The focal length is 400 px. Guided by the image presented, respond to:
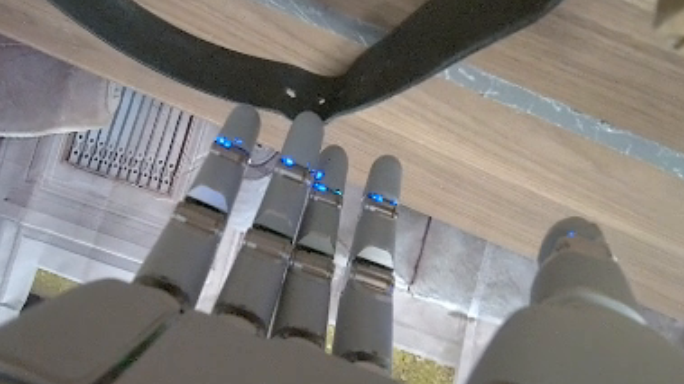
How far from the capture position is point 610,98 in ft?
0.68

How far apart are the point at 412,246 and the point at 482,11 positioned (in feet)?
1.16

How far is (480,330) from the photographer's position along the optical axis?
0.47m

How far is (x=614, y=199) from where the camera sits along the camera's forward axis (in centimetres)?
29.2

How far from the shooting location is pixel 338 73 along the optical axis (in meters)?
0.28

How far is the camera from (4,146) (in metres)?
0.47

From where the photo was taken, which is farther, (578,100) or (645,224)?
(645,224)

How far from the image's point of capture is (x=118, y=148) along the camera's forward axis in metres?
0.49

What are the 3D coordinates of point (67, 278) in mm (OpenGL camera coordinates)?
(-330, -97, -454)

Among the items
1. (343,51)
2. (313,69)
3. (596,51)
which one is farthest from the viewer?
(313,69)

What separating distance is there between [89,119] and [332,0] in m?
0.41

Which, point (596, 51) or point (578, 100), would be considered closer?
point (596, 51)

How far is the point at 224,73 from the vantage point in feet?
0.96

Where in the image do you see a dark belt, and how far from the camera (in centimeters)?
(248, 73), 29.1 centimeters

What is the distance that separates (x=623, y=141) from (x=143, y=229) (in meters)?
0.46

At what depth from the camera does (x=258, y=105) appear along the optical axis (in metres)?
0.28

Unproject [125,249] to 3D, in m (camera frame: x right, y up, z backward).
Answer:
(-0.261, -0.065, -0.464)

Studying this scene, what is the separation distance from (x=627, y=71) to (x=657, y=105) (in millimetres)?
27
